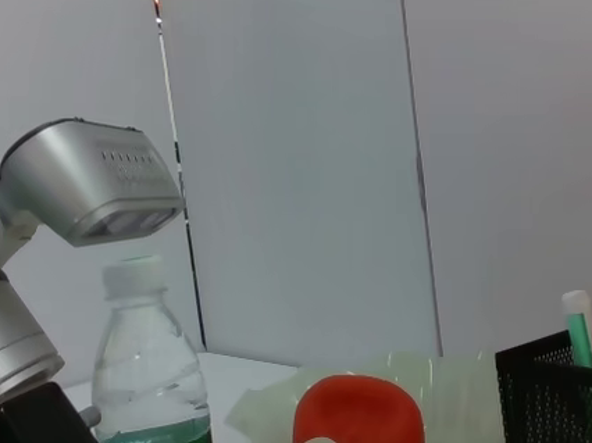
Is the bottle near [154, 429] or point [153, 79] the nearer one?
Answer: the bottle near [154, 429]
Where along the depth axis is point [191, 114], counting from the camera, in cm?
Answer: 99.0 cm
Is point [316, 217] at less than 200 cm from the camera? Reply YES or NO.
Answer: YES
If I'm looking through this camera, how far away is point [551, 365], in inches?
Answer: 15.5 in
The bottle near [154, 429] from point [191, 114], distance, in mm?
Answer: 613 mm
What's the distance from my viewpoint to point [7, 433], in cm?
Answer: 32.8 cm
